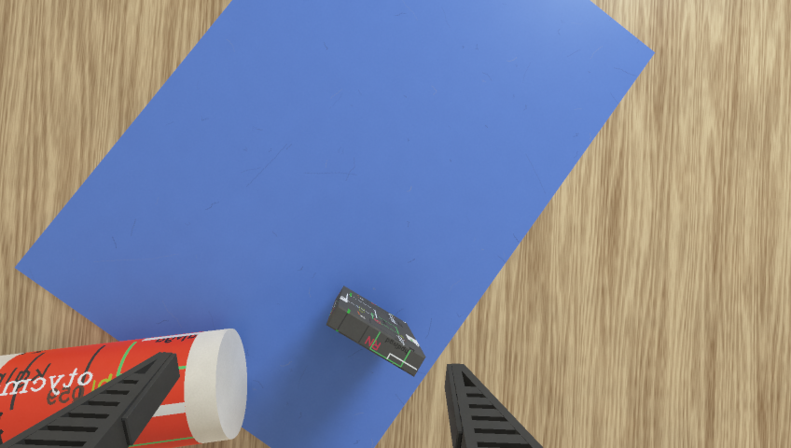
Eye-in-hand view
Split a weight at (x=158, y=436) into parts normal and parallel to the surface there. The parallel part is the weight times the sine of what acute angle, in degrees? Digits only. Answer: 31
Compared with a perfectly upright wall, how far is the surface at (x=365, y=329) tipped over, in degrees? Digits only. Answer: 89
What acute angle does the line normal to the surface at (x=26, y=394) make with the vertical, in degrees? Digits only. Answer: 28
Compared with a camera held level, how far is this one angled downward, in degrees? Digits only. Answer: 85
